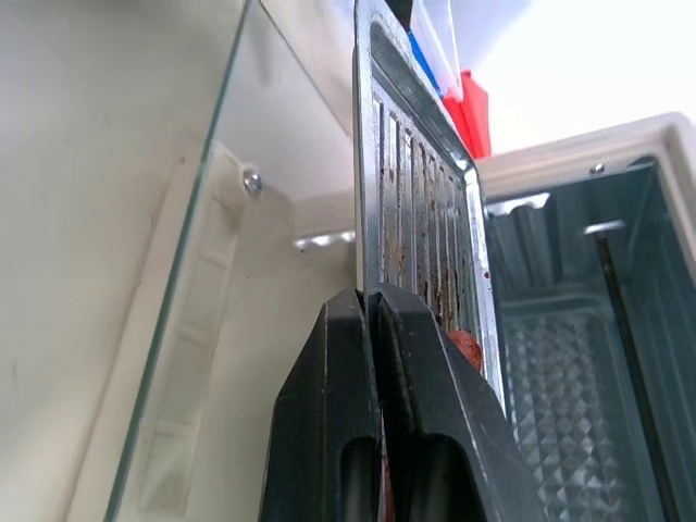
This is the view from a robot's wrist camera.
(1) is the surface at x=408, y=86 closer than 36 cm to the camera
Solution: Yes
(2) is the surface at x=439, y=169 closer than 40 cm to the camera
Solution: Yes
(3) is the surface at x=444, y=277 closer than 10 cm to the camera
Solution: No
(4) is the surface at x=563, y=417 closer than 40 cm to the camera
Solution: Yes
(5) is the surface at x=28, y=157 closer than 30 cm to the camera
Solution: Yes
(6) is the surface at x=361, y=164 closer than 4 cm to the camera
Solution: No
